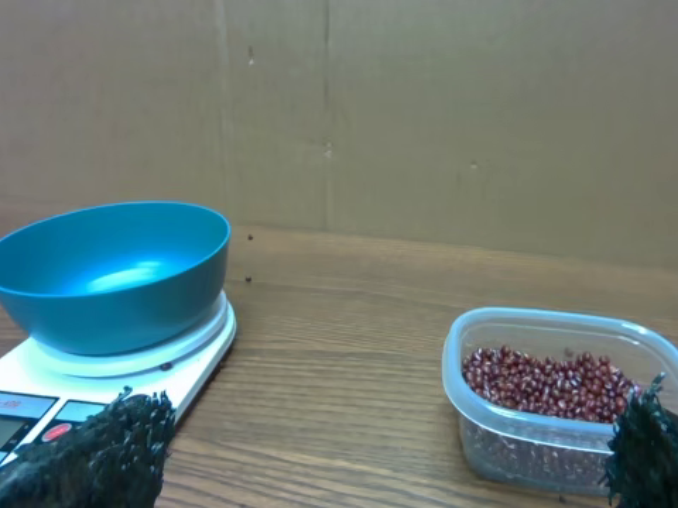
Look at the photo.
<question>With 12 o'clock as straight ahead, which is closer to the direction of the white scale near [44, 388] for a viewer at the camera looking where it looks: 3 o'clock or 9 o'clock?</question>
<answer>9 o'clock</answer>
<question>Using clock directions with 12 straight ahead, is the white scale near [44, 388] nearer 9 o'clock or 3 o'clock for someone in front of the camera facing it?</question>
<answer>3 o'clock</answer>
